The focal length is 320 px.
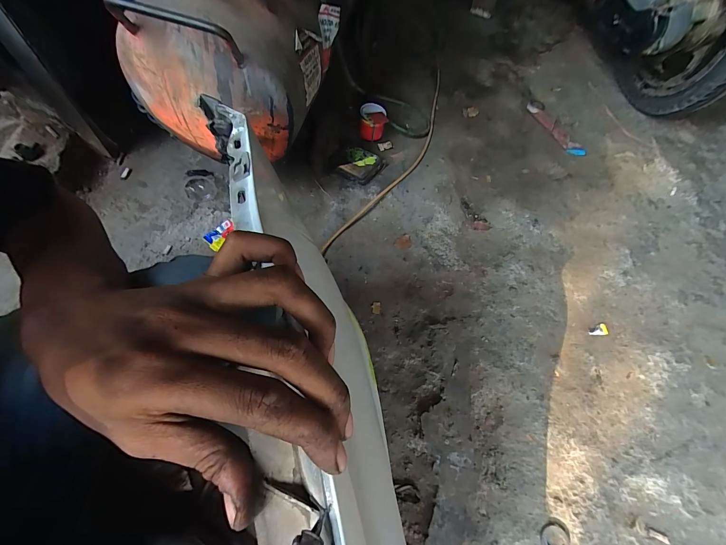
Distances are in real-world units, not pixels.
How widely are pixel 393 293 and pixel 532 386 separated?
1.115 ft

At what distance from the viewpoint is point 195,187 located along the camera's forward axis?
2.498 ft

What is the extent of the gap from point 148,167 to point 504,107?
1.071 metres

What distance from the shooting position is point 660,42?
853 millimetres

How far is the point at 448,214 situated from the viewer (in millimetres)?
835

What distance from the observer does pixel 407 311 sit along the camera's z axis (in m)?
0.706

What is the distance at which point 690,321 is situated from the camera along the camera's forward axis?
2.393 ft

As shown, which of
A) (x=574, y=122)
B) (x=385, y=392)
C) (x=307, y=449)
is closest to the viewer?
(x=307, y=449)

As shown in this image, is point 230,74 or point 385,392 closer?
point 230,74

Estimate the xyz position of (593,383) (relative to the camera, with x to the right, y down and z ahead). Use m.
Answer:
(0.476, 0.229, 0.651)

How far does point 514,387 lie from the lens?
0.636 metres

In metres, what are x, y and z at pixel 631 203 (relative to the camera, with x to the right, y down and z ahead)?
(0.760, -0.196, 0.893)

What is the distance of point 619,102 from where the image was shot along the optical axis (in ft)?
3.567

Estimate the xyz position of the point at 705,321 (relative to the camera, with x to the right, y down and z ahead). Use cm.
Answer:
(79.1, 11.4, 72.9)

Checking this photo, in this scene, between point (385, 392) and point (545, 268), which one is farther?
point (545, 268)

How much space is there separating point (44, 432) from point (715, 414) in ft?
3.508

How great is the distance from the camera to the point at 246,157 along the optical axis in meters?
0.216

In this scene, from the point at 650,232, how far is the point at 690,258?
10.6cm

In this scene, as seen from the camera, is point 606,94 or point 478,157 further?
point 606,94

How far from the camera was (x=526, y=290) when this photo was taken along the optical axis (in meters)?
0.744

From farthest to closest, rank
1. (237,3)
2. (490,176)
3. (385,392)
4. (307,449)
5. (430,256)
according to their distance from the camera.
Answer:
(490,176) > (430,256) > (385,392) > (237,3) > (307,449)

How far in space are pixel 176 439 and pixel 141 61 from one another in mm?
571

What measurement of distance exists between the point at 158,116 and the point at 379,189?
1.649 ft
